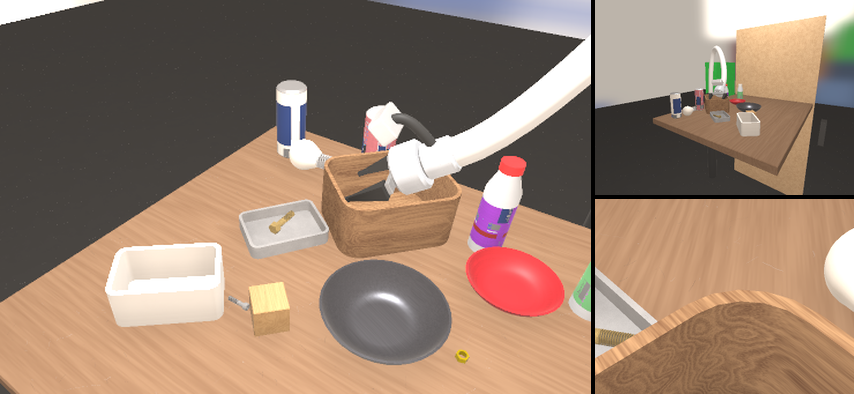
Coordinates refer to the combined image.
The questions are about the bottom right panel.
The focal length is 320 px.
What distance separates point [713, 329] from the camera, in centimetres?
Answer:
Approximately 11 cm
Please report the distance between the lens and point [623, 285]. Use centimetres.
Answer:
Approximately 23 cm
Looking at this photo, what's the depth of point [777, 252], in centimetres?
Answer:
Approximately 26 cm
